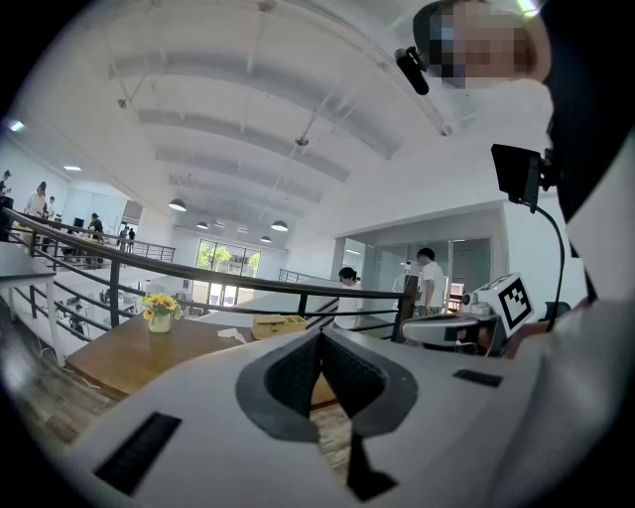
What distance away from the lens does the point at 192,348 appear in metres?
0.450

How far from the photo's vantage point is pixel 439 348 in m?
0.149

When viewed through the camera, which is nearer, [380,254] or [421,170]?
[421,170]

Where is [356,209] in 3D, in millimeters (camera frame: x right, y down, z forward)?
(879, -1039, 3265)

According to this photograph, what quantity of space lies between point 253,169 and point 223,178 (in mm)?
1139

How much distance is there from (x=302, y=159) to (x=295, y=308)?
3.331 meters

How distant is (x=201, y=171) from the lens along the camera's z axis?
3.604m

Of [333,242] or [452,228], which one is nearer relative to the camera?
[452,228]

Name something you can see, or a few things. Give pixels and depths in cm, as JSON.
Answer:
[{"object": "paper", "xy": [230, 335], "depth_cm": 64.9}]

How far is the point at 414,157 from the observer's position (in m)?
2.029

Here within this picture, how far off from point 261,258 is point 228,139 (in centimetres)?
441.4

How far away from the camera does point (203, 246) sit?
5121mm

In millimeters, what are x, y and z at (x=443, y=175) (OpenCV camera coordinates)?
(1759, -1135, 1594)

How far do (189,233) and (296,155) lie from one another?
17.389 ft

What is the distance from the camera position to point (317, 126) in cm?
237.1

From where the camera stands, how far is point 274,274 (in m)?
6.036

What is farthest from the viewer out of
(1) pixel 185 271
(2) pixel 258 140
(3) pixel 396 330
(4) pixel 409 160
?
(2) pixel 258 140

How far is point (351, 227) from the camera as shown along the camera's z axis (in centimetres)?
333.7
